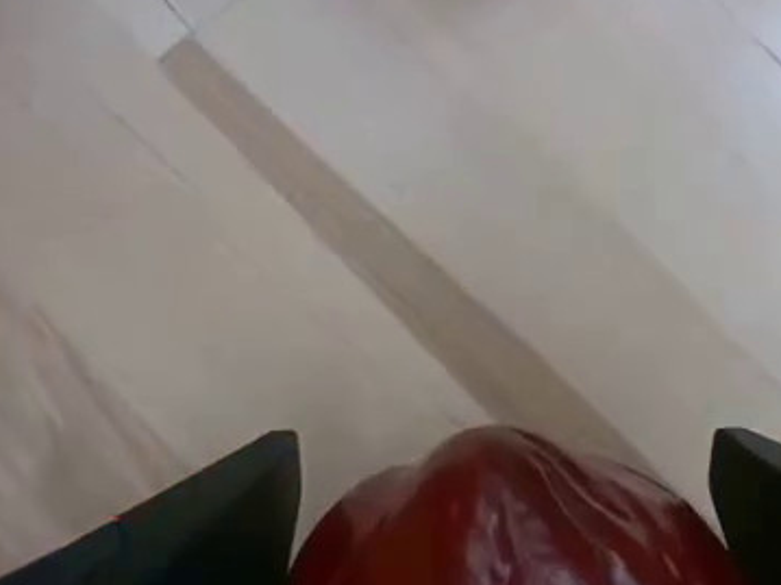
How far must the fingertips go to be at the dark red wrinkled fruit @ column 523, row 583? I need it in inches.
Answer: 1.6 inches
